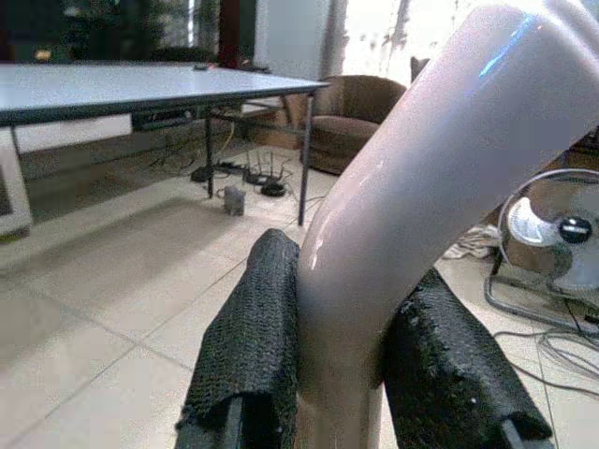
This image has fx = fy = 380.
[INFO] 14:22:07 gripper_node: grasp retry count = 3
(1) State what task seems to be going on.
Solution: gripping a smooth, pale, curved object
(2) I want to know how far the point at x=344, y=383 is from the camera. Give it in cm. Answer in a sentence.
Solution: The point at x=344, y=383 has a depth from the camera of 7.6 centimetres.
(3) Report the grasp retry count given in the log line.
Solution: The log line gives a grasp retry count of 3.
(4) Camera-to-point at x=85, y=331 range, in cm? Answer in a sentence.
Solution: The camera is separated from the point at x=85, y=331 by 101.6 centimetres.
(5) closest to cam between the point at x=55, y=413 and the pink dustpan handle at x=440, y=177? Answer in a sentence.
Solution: The point at x=55, y=413 and the pink dustpan handle at x=440, y=177 differ in depth, and the closer of them is the pink dustpan handle at x=440, y=177.
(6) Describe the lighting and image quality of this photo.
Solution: The image is grainy, with bright light coming from the window in the background.
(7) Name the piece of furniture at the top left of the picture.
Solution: a table
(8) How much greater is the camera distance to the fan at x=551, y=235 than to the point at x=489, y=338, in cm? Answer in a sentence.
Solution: Taking the point at x=489, y=338 as the reference, the fan at x=551, y=235 is farther away by 112.2 centimetres.
